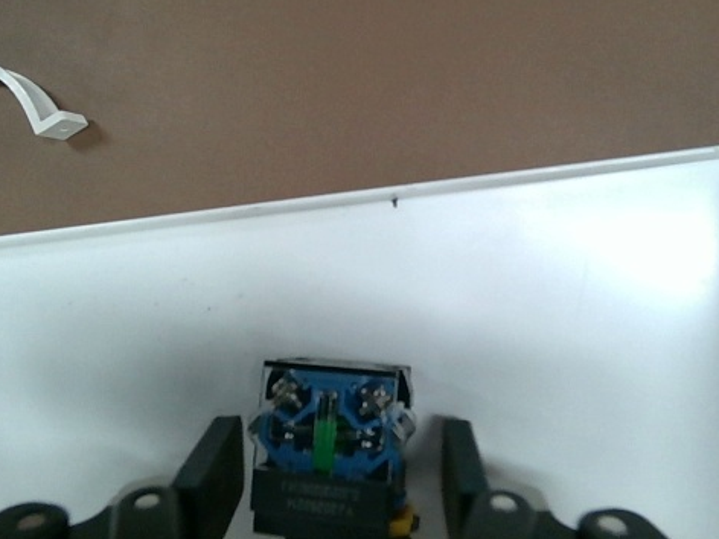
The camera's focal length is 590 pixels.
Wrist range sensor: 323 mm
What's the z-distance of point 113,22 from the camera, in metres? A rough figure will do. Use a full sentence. From where the picture was taken, point 113,22 is about 0.42m away.
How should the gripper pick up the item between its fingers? Gently, by its sides
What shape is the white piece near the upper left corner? It is a curved arm ending in a flat, squared-off foot.
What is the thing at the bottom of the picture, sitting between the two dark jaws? A small blue and black electrical component
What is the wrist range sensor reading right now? The wrist range sensor reads 323 mm.
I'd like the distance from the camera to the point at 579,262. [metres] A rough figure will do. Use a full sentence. Along the camera's viewing axis, the point at 579,262 is 0.16m out.
